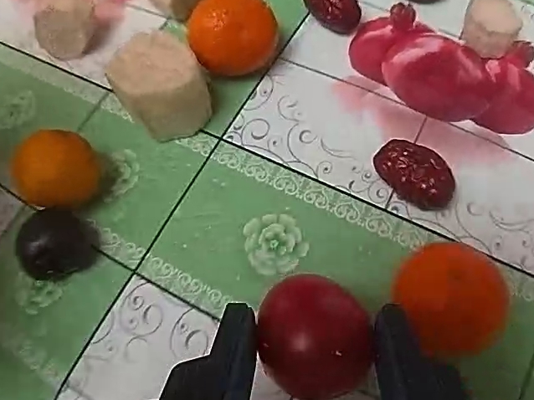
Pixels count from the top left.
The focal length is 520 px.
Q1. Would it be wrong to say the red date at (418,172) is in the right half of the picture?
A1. No

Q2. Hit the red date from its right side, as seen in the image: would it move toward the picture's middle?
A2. Yes

